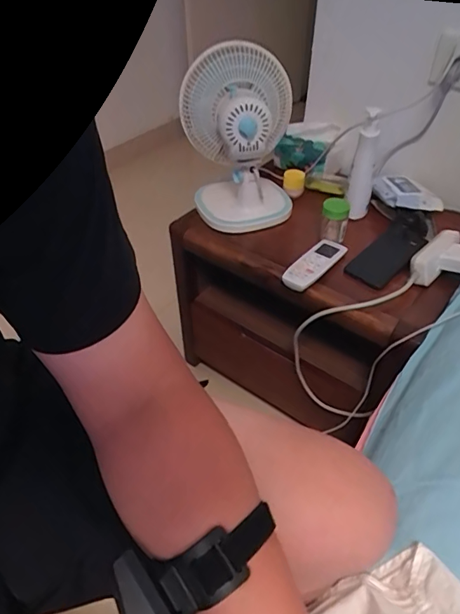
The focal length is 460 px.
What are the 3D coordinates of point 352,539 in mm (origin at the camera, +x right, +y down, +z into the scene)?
(93, 176, 345)

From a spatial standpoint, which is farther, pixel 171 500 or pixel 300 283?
pixel 300 283

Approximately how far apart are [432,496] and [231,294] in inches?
21.88

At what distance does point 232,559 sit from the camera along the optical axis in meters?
0.288

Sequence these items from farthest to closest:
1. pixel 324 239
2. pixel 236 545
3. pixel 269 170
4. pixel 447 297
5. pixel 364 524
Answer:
pixel 269 170 → pixel 324 239 → pixel 447 297 → pixel 364 524 → pixel 236 545

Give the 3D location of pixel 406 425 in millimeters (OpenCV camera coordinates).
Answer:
(219, 147, 566)

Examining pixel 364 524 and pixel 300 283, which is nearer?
pixel 364 524

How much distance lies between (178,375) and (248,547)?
0.123 m

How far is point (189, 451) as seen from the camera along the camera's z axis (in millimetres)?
309

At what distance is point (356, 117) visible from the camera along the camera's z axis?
852 millimetres

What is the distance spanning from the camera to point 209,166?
188.3cm

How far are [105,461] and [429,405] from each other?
16.04 inches

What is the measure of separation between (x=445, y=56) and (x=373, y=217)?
30.6 centimetres

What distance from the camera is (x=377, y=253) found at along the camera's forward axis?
860 millimetres

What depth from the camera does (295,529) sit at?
351 mm

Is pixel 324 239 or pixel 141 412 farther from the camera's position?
pixel 324 239

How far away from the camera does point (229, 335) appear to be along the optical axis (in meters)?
1.003

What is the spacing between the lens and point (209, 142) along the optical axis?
0.867m

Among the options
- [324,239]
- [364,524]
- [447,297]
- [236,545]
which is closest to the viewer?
[236,545]

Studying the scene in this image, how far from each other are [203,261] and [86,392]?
622 mm

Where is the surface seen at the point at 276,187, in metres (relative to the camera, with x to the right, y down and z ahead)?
(0.096, -0.246, 0.940)

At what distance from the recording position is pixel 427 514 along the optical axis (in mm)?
474

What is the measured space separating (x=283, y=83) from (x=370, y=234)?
0.342 metres
